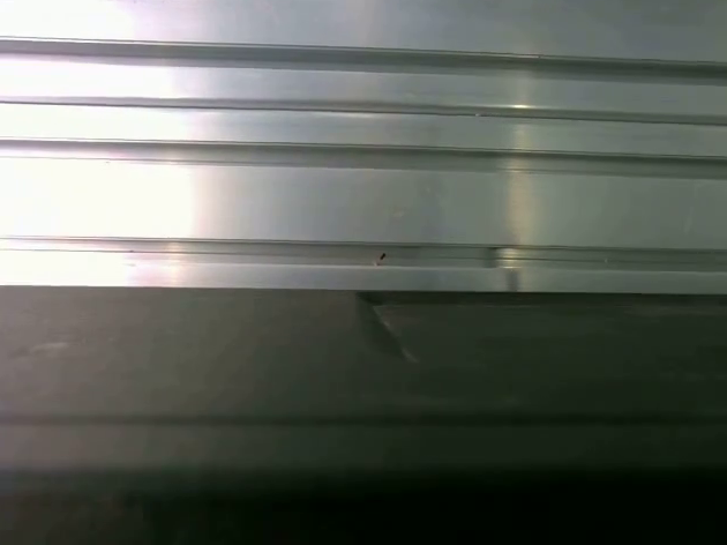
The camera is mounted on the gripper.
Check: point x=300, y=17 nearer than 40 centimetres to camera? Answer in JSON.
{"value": true}
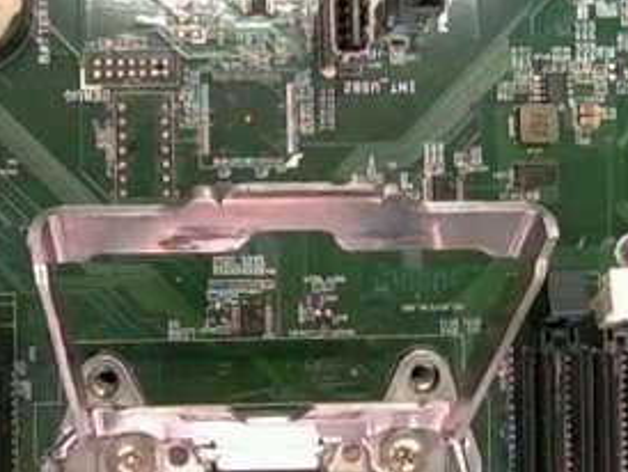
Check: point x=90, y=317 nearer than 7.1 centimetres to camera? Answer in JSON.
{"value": false}
